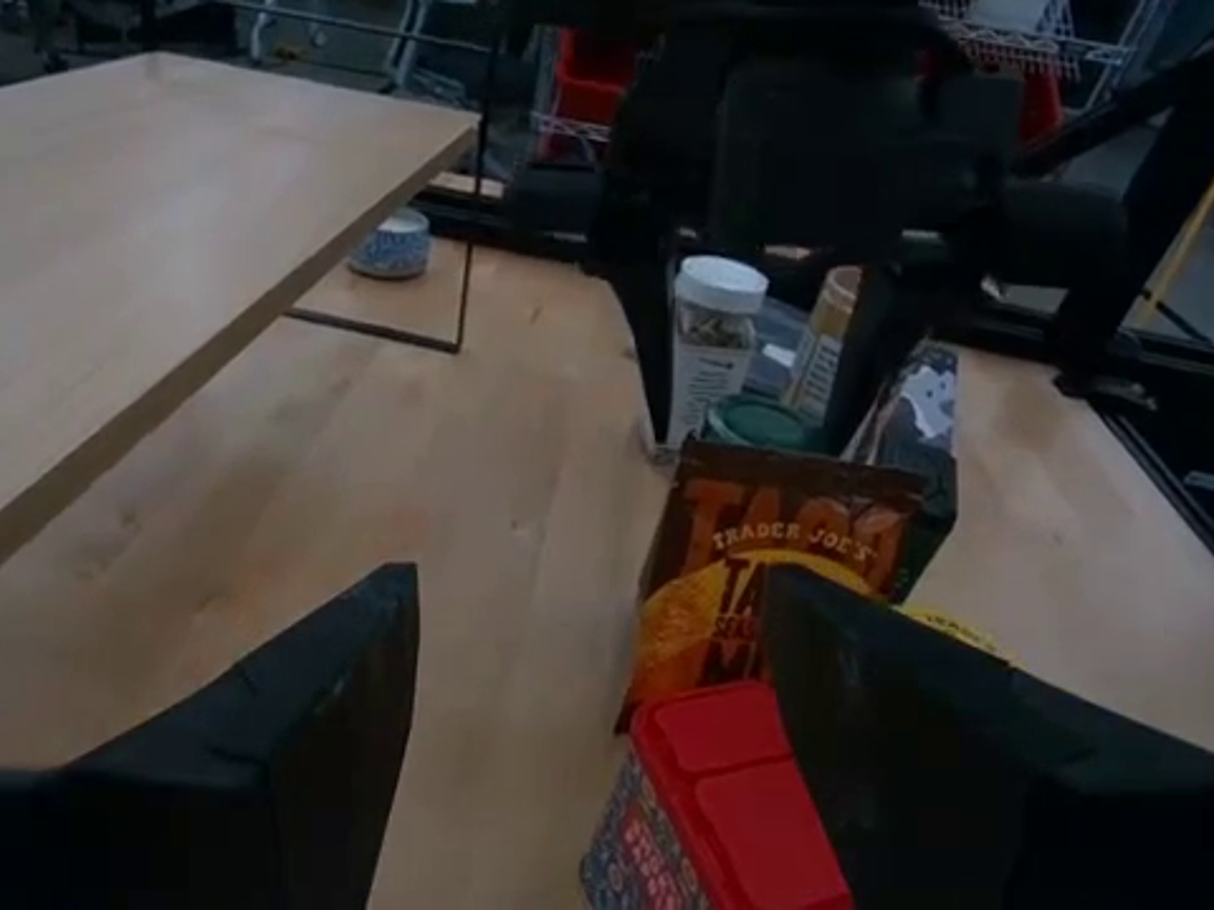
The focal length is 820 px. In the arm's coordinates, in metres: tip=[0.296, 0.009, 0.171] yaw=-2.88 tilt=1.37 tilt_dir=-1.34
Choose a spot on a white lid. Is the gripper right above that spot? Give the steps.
White lid: pixel (719, 281)
Where the gripper would land: below the picture
Gap right in the picture: about 0.096 m
Gap up in the picture: about 0.313 m
Picture right, in the arm's axes = (cos(yaw), sin(yaw)) = (cos(-2.88), sin(-2.88)) = (-0.966, -0.259)
Picture up, in the arm's axes = (-sin(yaw), cos(yaw)) = (0.259, -0.966)
Move = gap right * picture right + gap up * picture up = 0.096 * (-0.966, -0.259) + 0.313 * (0.259, -0.966) = (-0.012, -0.327) m
New position = tip + move = (0.296, 0.009) + (-0.012, -0.327) = (0.284, -0.318) m
Length of the move = sqrt((-0.012)^2 + (-0.327)^2) = 0.327 m
Lined up (within 0.02 m)? 0.327 >= 0.02, so no
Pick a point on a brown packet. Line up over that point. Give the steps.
Brown packet: pixel (762, 506)
Where the gripper would land: below the picture
Gap right in the picture: about 0.076 m
Gap up in the picture: about 0.129 m
Picture right, in the arm's axes = (cos(yaw), sin(yaw)) = (cos(-2.88), sin(-2.88)) = (-0.966, -0.259)
Picture up, in the arm's axes = (-sin(yaw), cos(yaw)) = (0.259, -0.966)
Move = gap right * picture right + gap up * picture up = 0.076 * (-0.966, -0.259) + 0.129 * (0.259, -0.966) = (-0.040, -0.144) m
New position = tip + move = (0.296, 0.009) + (-0.040, -0.144) = (0.256, -0.135) m
Length of the move = sqrt((-0.040)^2 + (-0.144)^2) = 0.149 m
Lined up already (within 0.02 m)? 0.149 >= 0.02, so no
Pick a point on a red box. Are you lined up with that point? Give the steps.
Red box: pixel (711, 843)
Where the gripper would land: below the picture
Gap right in the picture: about 0.050 m
Gap up in the picture: about 0.031 m
Picture right, in the arm's axes = (cos(yaw), sin(yaw)) = (cos(-2.88), sin(-2.88)) = (-0.966, -0.259)
Picture up, in the arm's axes = (-sin(yaw), cos(yaw)) = (0.259, -0.966)
Move = gap right * picture right + gap up * picture up = 0.050 * (-0.966, -0.259) + 0.031 * (0.259, -0.966) = (-0.040, -0.043) m
New position = tip + move = (0.296, 0.009) + (-0.040, -0.043) = (0.256, -0.034) m
Length of the move = sqrt((-0.040)^2 + (-0.043)^2) = 0.059 m
Lined up (within 0.02 m)? 0.059 >= 0.02, so no
